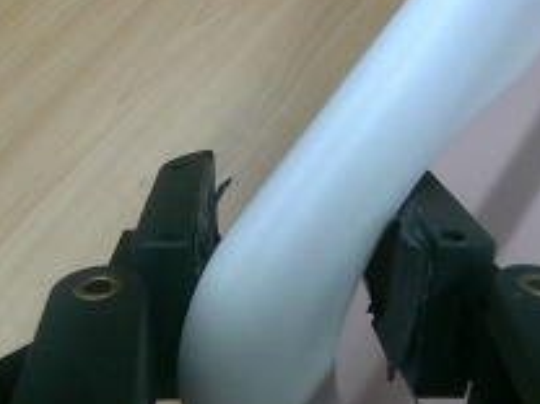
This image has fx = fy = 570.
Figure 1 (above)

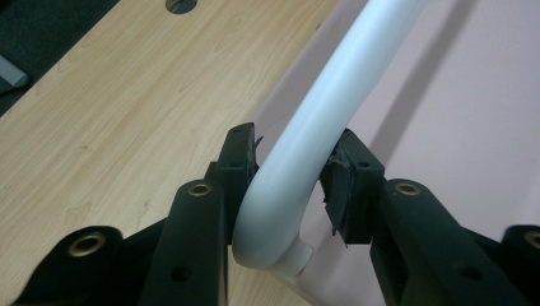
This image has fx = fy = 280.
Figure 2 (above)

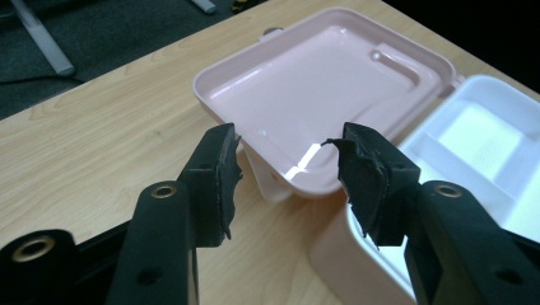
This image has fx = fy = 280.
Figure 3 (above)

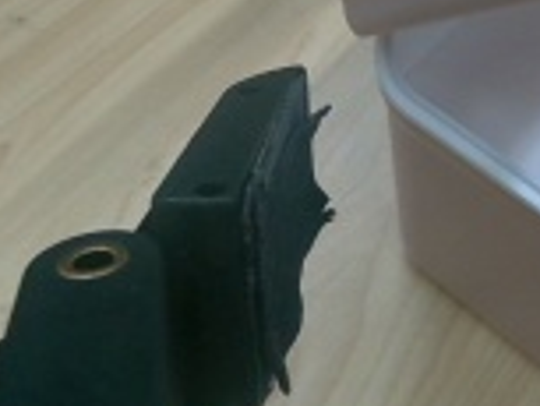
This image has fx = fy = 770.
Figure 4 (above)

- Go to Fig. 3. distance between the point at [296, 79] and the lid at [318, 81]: 0.9 inches
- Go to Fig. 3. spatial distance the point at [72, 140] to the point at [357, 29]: 14.0 inches
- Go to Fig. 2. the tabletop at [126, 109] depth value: 14.3 inches
